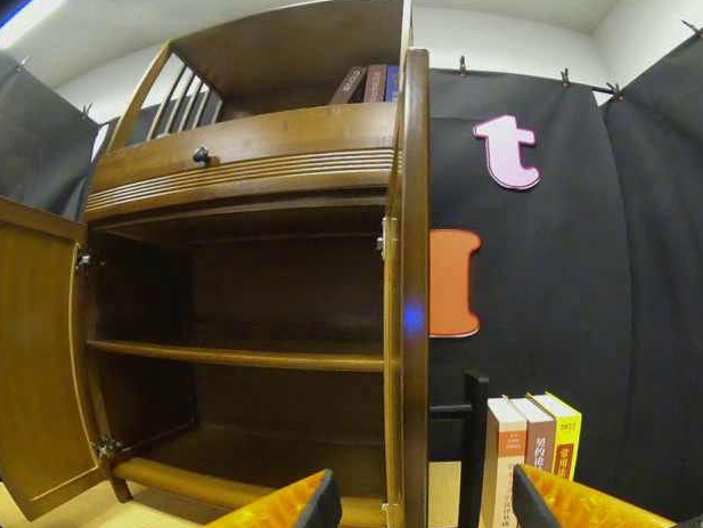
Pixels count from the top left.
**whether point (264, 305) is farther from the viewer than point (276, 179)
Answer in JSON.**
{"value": true}

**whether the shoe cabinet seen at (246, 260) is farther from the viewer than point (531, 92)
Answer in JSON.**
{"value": false}

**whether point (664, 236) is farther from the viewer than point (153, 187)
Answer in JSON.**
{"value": true}

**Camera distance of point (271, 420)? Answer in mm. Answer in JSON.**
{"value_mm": 838}

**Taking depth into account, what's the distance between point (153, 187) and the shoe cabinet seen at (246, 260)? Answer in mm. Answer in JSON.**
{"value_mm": 425}

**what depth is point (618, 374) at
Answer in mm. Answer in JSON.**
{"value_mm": 791}

